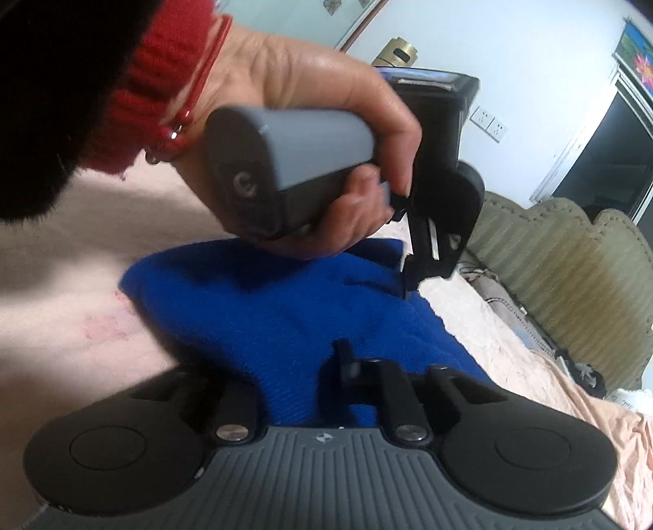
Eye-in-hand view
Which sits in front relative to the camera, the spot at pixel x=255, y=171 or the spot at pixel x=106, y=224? spot at pixel x=255, y=171
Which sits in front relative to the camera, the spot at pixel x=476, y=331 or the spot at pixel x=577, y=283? spot at pixel x=476, y=331
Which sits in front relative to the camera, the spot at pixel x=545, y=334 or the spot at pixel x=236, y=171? spot at pixel x=236, y=171
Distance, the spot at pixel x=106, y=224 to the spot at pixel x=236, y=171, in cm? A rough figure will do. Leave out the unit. 12
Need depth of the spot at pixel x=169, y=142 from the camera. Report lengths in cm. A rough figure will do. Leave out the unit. 8
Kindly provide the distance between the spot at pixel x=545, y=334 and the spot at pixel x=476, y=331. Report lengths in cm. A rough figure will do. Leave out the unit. 123
